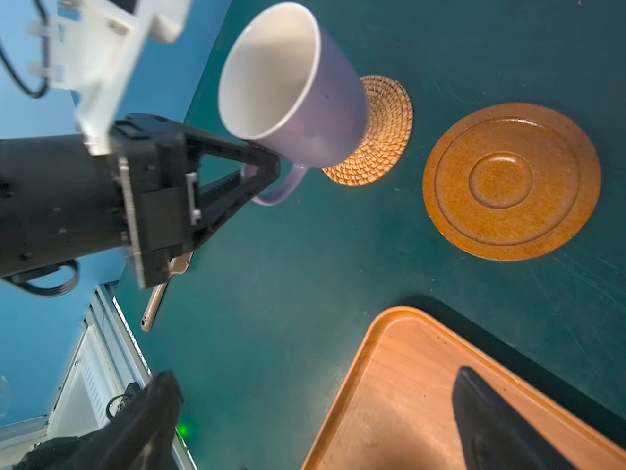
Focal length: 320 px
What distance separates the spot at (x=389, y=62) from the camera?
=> 0.307 meters.
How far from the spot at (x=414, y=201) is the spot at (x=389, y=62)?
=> 0.137 meters.
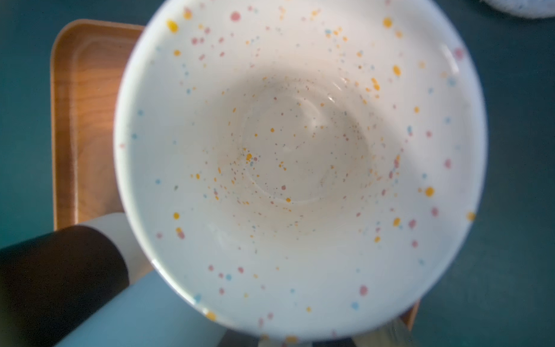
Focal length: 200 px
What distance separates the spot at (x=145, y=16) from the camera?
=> 0.154 meters.
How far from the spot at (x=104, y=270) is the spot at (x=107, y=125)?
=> 0.110 meters.
